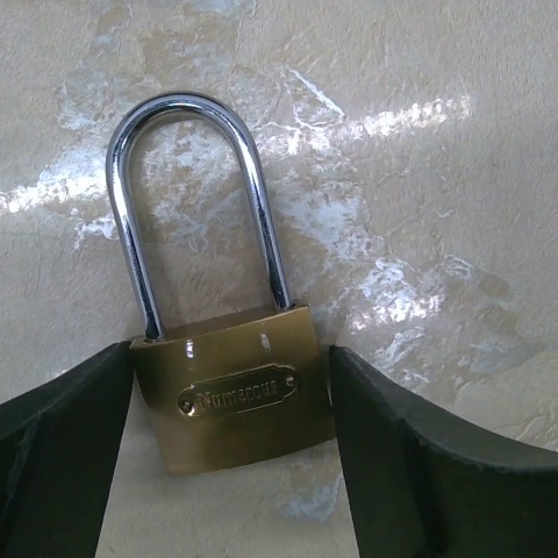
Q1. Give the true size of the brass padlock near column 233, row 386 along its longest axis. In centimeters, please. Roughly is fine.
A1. Around 12 centimeters long.

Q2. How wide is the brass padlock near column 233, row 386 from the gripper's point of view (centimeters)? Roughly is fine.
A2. Probably around 5 centimeters.

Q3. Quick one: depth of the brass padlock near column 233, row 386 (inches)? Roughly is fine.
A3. About 5 inches from the camera.

